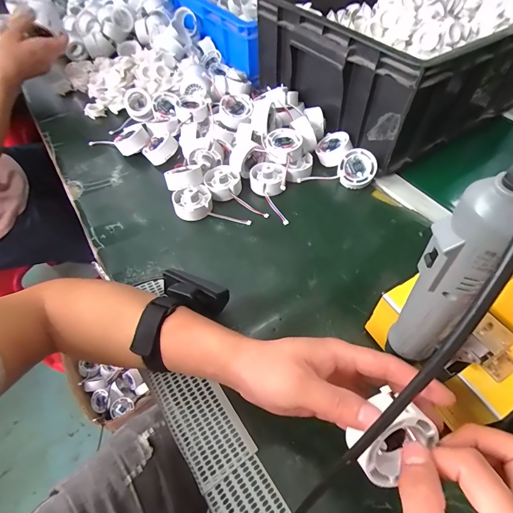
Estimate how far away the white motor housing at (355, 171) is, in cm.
49.9
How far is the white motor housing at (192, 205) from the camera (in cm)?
46.6
